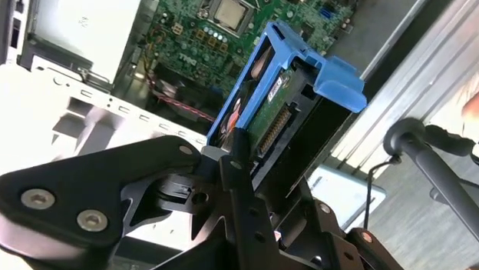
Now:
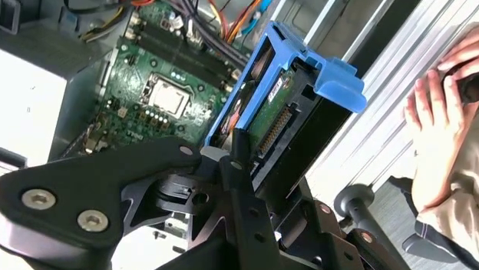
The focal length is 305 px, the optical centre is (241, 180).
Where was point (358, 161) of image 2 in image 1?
[413, 91]
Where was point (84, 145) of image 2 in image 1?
[134, 69]
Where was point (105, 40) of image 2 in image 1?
out of view
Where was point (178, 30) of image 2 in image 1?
out of view
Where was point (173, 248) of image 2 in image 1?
hidden
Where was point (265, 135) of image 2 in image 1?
moved
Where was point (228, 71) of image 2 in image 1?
out of view
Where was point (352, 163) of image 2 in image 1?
[407, 93]
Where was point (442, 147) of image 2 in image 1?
out of view
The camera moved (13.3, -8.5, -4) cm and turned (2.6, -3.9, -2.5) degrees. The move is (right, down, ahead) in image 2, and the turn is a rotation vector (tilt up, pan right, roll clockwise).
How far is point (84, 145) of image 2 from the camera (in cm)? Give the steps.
In image 1: (134, 69)
Lens distortion: small
Corrected for the turn = (134, 69) rotated by (-2.6, 3.9, 2.5) degrees = (163, 83)
Disparity in x = 163 - 84 = 79 px
Pixels from centre = 163 - 241 = -78 px
Depth = (focal length * move right - pixels from centre * move ahead) / disparity = (305 * 13.3 - (-78) * (-4)) / 79 = (4056.5 - 312) / 79 = 3744.5 / 79 = 47.4 cm
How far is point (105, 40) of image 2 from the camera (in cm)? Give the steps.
In image 1: out of view, so can't triangulate
Depth ≈ 42.3 cm
